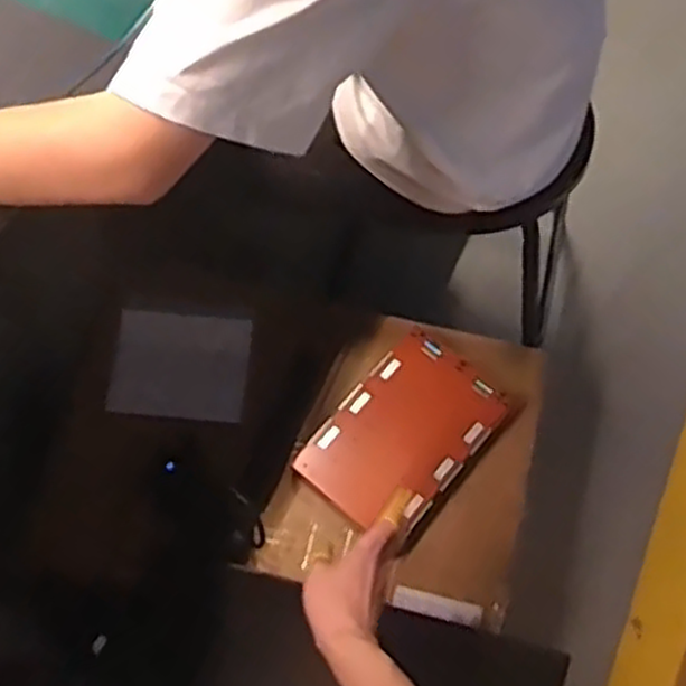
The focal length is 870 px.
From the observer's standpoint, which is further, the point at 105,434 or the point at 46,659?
the point at 105,434

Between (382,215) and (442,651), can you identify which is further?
(382,215)

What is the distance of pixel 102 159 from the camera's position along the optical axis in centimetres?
57.1

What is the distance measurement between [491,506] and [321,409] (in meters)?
0.25

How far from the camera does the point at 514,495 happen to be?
3.573 feet

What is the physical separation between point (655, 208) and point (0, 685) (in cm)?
121.4

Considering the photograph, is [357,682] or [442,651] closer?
[357,682]

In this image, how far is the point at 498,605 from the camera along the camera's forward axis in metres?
1.03

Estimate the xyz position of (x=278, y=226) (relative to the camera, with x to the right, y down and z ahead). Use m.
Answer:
(-0.095, -0.172, 1.270)

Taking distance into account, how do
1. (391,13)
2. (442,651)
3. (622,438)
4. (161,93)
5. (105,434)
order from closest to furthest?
(161,93), (391,13), (442,651), (105,434), (622,438)

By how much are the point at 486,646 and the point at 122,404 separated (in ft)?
1.74

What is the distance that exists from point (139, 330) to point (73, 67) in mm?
528

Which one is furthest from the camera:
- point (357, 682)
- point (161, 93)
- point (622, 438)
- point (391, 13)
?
point (622, 438)

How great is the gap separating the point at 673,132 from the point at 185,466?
3.493 feet

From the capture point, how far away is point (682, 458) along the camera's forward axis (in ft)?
4.42

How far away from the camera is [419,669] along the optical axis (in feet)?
3.35

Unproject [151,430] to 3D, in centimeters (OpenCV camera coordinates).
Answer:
(-24.2, 11.0, 111.6)

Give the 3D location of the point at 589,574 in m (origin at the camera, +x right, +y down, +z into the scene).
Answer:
(0.346, 0.324, 1.225)

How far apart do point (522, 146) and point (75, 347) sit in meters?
0.83

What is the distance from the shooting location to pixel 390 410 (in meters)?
1.10

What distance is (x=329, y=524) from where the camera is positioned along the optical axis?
1069mm

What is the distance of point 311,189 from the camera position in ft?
4.14

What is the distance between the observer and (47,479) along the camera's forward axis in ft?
3.72
